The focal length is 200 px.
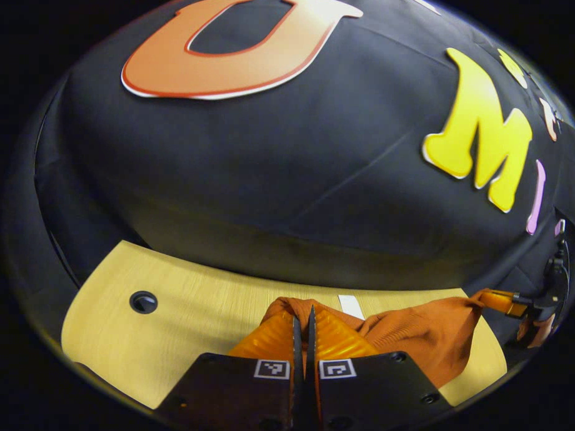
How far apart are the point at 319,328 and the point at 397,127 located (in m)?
0.251

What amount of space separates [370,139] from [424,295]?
1.698 feet

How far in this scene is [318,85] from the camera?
17.6 centimetres

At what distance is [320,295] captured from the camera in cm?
37.9

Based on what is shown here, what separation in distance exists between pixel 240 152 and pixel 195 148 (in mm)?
58

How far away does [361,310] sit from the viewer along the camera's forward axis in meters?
0.357

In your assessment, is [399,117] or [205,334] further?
[205,334]

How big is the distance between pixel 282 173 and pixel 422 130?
7.76 inches

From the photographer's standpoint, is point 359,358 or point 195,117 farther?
point 195,117

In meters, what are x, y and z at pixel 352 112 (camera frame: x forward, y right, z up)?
(0.191, 0.071, 0.135)

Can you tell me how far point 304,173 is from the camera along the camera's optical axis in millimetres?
229

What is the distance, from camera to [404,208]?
0.253m

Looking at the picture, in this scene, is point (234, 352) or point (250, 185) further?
point (250, 185)

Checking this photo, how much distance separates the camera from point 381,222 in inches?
10.52

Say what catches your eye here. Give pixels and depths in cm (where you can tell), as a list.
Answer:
- pale wooden table [190,319]: 25.6 cm
- rust-orange ribbed garment [427,335]
- white strip [351,305]: 36.6 cm

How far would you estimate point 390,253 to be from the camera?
306mm

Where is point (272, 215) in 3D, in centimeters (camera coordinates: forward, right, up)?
(26.1, -1.9, 0.0)

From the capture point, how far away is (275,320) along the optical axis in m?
0.104
